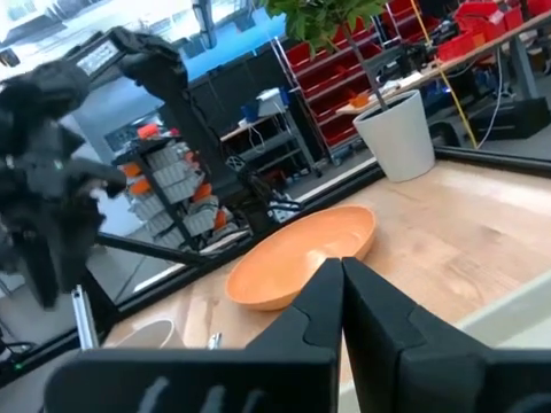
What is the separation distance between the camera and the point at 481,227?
41.4 centimetres

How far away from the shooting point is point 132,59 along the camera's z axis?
617 mm

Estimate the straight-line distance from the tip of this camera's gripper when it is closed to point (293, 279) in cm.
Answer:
44.0

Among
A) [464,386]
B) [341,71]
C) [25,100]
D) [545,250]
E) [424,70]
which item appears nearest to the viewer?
[464,386]

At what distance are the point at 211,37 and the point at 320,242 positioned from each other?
4.581m

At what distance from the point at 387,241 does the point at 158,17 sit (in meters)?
4.855

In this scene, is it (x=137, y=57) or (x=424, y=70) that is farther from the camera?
(x=424, y=70)

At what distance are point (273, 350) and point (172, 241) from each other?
285.8cm

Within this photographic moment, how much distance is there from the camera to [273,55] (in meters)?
3.786

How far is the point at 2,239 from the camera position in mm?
365

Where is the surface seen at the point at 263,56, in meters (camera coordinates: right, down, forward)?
(-0.114, -1.520, 3.780)

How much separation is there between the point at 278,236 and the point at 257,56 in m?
3.497

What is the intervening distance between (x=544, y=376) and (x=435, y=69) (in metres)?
2.681

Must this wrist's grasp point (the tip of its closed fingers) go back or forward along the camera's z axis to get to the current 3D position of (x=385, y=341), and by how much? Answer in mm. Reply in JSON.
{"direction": "back", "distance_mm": 45}

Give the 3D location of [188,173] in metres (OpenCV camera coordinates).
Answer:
(-0.615, -0.235, 2.717)

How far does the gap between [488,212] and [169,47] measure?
0.564 m

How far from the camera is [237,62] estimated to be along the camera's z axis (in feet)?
12.418

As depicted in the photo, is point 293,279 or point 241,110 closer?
point 293,279

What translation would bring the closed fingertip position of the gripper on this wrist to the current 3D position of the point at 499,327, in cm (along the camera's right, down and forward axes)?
(15.2, 7.3, 16.0)

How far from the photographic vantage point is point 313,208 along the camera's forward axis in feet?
2.416

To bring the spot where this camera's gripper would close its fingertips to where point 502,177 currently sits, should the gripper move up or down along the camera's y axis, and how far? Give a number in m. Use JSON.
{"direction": "up", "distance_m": 0.060}

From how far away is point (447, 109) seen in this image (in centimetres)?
315.4

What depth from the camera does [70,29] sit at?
4338 mm

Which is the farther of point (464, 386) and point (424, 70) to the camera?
point (424, 70)

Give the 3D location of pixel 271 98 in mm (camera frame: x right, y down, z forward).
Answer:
(-33, -1121, 3850)

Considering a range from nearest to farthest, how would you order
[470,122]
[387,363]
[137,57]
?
[387,363] → [137,57] → [470,122]

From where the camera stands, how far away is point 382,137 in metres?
0.634
